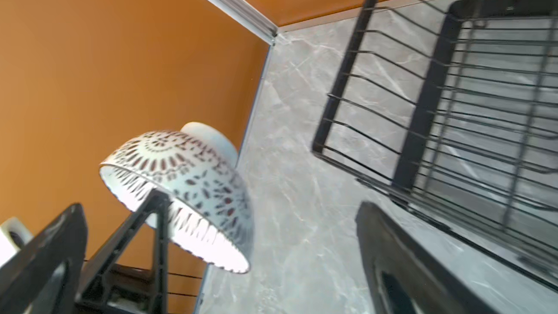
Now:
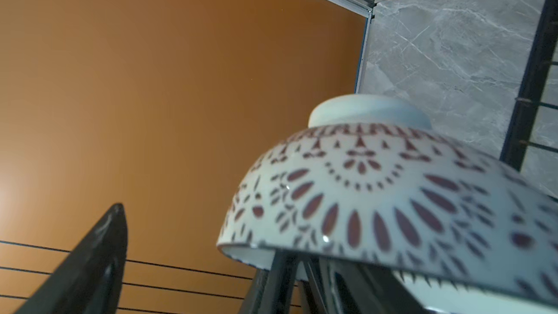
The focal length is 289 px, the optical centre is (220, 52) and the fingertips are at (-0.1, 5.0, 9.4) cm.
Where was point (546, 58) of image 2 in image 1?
[346, 71]
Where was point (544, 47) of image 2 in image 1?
[346, 65]
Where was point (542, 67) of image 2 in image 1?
[342, 76]
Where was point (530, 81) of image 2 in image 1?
[336, 85]
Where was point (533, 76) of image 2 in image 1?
[338, 82]
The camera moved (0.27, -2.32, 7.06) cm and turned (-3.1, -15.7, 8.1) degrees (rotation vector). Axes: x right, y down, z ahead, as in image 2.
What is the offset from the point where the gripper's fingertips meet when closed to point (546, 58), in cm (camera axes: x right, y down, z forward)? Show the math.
In image 1: (346, 71)
Lens distortion: small
Corrected for the turn = (346, 71) rotated by (3.1, 15.7, -8.1) degrees = (456, 30)
Shift in x = 456 - 546 = -90 px
Pixels from centre = 456 - 220 = 236 px
Depth = (focal length * move right - pixels from centre * move ahead) / shift = (289 * 0.27 - 236 * 7.06) / (-90) = (78.03 - 1666.16) / (-90) = -1588.13 / (-90) = 17.6 cm
Right of the camera = (x - centre x) * depth / focal length = (546 - 220) * 17.6 / 289 = 19.9 cm
Down from the camera = (y - centre y) * depth / focal length = (58 - 52) * 17.6 / 289 = 0.4 cm
From the fingertips = (right, down, depth) - fingertips = (19.9, 0.4, 17.6) - (-0.1, 5.0, 9.4) = (20.0, -4.6, 8.2) cm
If I closed now, would that point be between the fingertips? no
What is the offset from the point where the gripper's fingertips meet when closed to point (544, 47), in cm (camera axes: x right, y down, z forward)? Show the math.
In image 1: (346, 65)
Lens distortion: small
Corrected for the turn = (346, 65) rotated by (3.1, 15.7, -8.1) degrees = (456, 23)
Shift in x = 456 - 544 = -88 px
Pixels from centre = 456 - 220 = 236 px
Depth = (focal length * move right - pixels from centre * move ahead) / shift = (289 * 0.27 - 236 * 7.06) / (-88) = (78.03 - 1666.16) / (-88) = -1588.13 / (-88) = 18.0 cm
Right of the camera = (x - centre x) * depth / focal length = (544 - 220) * 18.0 / 289 = 20.2 cm
Down from the camera = (y - centre y) * depth / focal length = (47 - 52) * 18.0 / 289 = -0.3 cm
From the fingertips = (right, down, depth) - fingertips = (20.2, -0.3, 18.0) - (-0.1, 5.0, 9.4) = (20.3, -5.3, 8.6) cm
If I closed now, would that point be between the fingertips? no
